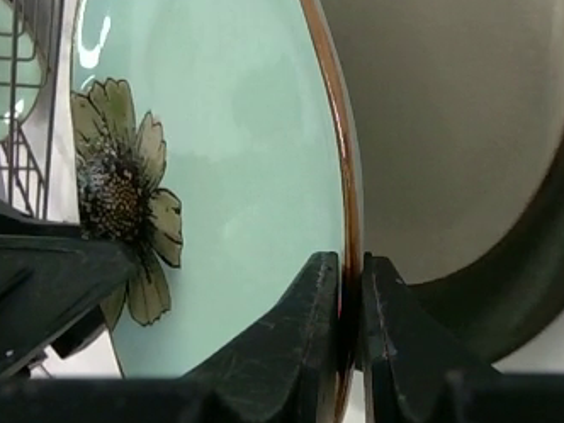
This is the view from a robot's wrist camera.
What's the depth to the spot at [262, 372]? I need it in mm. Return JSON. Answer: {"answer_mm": 82}
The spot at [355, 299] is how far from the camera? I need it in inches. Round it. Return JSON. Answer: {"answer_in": 5}
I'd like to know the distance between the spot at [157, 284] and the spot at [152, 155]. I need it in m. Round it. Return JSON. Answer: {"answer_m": 0.05}
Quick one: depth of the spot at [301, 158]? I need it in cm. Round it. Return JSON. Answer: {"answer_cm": 17}
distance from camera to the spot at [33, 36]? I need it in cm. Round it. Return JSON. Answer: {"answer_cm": 50}
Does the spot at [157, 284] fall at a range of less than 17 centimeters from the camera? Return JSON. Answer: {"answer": false}
